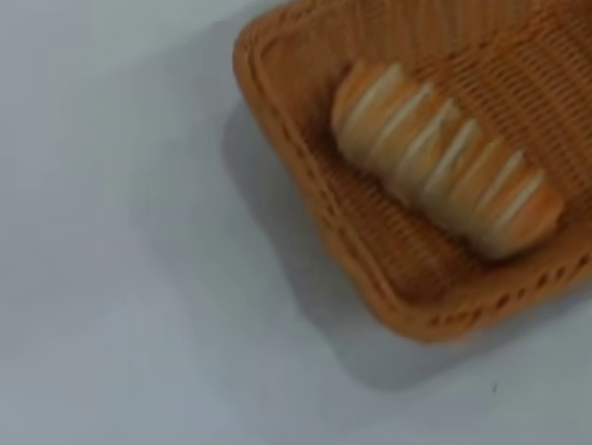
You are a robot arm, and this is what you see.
The span of the bread from edge to edge is 56 mm.
From where the picture was taken, the bread is about 473 mm away.
